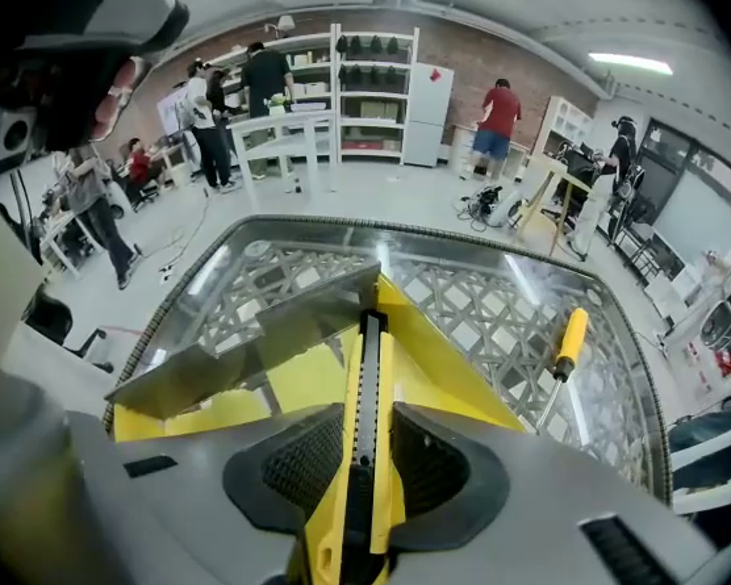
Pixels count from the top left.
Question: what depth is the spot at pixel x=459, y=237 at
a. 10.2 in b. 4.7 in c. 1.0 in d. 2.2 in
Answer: a.

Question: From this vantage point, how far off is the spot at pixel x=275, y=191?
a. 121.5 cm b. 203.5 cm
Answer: b.

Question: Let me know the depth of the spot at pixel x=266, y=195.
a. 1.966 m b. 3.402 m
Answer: a.

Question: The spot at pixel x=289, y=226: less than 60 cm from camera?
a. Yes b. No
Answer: a.

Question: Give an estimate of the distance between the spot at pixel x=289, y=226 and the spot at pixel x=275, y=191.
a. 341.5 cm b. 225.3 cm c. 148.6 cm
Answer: b.

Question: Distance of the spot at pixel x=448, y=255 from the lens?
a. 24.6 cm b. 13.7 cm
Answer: a.

